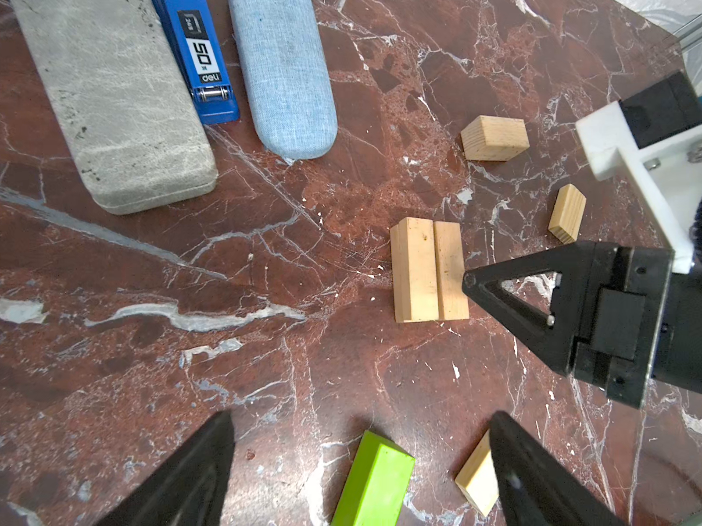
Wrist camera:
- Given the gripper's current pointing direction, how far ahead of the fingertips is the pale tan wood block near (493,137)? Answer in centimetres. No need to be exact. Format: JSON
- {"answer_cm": 24}
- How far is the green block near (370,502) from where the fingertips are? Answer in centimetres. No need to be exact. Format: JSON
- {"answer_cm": 13}
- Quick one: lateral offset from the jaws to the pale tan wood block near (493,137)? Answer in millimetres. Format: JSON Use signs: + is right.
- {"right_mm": 128}
